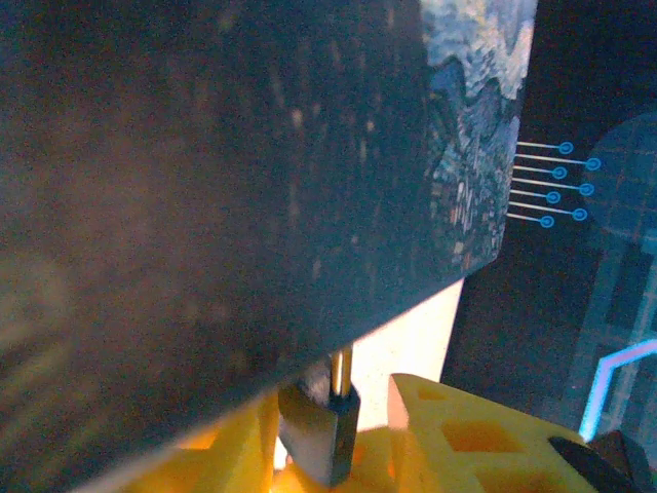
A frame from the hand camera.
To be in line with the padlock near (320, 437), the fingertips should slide 0.003 m to the left.
